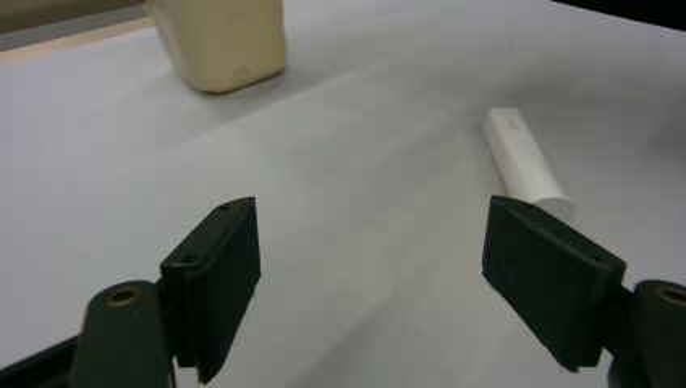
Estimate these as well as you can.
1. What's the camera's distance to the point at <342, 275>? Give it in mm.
169 mm.
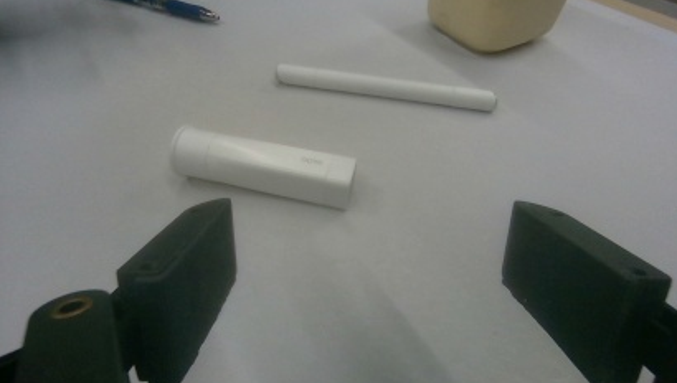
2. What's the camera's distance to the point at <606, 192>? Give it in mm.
193 mm.
